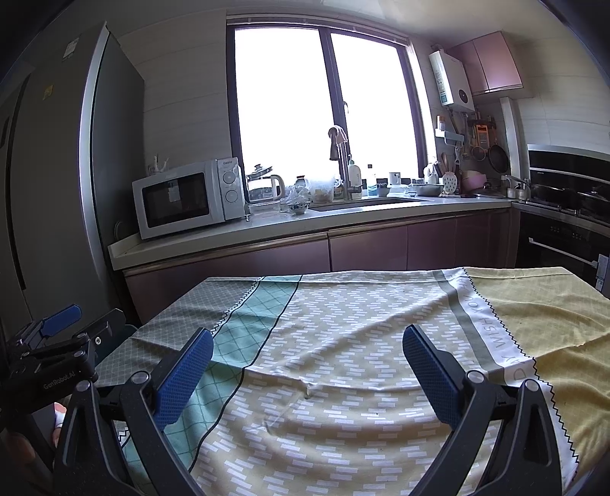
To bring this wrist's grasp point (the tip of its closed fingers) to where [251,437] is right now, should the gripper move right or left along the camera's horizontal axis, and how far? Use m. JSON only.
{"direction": "left", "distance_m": 0.051}

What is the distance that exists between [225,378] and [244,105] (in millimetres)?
1485

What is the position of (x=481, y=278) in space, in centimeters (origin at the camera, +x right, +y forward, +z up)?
(35.5, 37.8, -2.8)

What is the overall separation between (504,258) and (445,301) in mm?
1467

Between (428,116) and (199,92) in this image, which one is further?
(428,116)

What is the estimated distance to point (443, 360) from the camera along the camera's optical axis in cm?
7.5

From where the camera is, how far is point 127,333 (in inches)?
17.43

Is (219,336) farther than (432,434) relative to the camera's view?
Yes

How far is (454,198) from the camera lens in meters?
1.166

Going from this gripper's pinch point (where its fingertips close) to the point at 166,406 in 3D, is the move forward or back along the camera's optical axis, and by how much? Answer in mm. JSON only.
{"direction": "back", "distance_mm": 67}

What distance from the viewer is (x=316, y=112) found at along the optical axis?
1.297 m

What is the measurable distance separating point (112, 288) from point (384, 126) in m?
1.885

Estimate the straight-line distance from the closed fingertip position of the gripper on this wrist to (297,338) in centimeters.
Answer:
19.1

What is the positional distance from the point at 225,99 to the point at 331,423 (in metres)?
1.441

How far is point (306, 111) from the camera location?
128.2 centimetres

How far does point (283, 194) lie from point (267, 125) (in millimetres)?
516

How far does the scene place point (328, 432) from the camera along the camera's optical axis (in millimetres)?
165

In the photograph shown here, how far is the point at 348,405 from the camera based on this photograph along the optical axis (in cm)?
19.4

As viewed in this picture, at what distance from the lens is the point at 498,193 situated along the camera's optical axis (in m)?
1.356

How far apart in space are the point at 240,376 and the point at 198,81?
4.789 feet

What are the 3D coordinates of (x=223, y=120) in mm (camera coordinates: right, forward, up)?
(-458, 1055, 790)

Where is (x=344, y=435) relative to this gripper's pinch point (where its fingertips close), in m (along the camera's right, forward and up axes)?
(0.031, 0.030, -0.109)

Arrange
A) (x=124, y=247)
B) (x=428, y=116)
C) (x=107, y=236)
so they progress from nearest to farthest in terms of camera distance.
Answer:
1. (x=107, y=236)
2. (x=124, y=247)
3. (x=428, y=116)

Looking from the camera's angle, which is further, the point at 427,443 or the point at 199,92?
the point at 199,92

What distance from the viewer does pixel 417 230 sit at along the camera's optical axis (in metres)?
0.895

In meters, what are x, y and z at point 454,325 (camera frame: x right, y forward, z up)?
(0.210, 0.277, -0.087)

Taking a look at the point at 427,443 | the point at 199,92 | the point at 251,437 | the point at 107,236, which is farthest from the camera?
the point at 199,92
